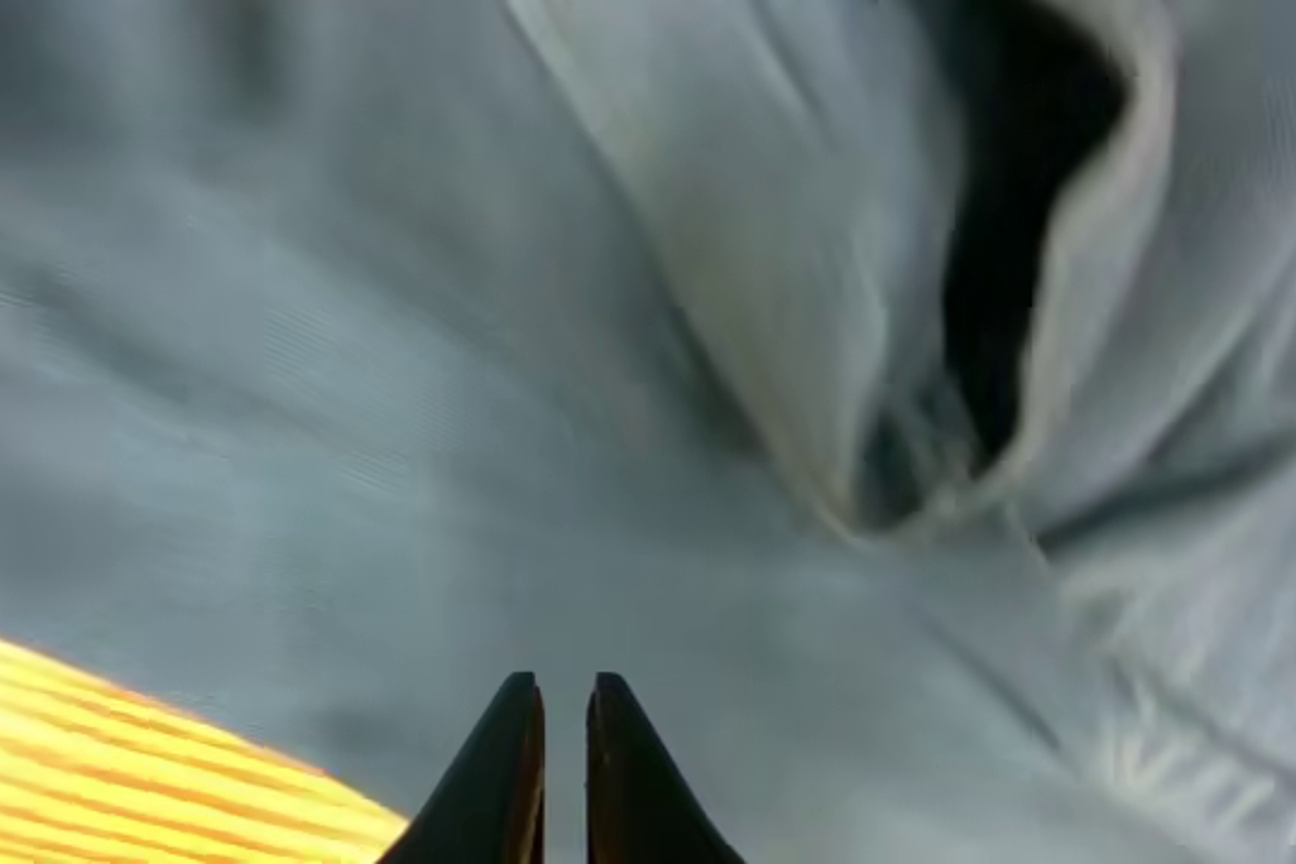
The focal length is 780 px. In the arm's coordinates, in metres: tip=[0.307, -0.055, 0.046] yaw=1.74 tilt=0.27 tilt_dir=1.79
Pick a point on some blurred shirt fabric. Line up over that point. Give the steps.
Blurred shirt fabric: at (404, 361)
Where the gripper would land: (478, 463)
Offset right in the picture ≈ -0.013 m
Offset up in the picture ≈ 0.021 m
Picture right, in the arm's axes = (cos(yaw), sin(yaw)) = (cos(1.74), sin(1.74)) = (-0.168, 0.986)
Picture up, in the arm's axes = (-sin(yaw), cos(yaw)) = (-0.986, -0.168)
Move = offset right · picture right + offset up · picture up = -0.013 · (-0.168, 0.986) + 0.021 · (-0.986, -0.168) = (-0.019, -0.016) m
Goal = tip + move = (0.307, -0.055) + (-0.019, -0.016) = (0.288, -0.071) m
Length of the move = √((-0.019)² + (-0.016)²) = 0.025 m
Lined up before the move (within 0.02 m)? 0.025 ≥ 0.02, so no
